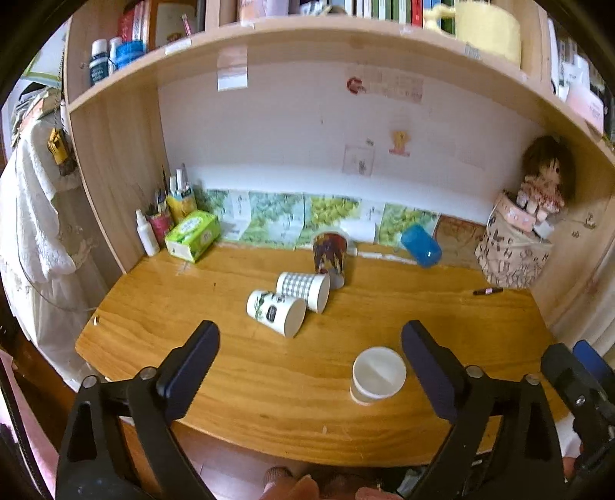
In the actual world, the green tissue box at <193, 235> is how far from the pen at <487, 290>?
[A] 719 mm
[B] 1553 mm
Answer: [A] 719 mm
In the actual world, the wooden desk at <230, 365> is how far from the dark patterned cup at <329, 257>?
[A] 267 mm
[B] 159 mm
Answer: [A] 267 mm
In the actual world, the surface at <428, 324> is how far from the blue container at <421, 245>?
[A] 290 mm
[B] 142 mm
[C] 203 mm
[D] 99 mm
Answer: [C] 203 mm
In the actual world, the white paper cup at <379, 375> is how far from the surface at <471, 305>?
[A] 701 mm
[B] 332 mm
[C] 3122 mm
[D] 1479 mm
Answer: [B] 332 mm
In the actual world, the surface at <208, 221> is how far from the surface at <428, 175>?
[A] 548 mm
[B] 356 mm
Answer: [A] 548 mm
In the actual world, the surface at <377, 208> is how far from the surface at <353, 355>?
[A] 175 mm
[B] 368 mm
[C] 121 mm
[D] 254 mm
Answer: [B] 368 mm
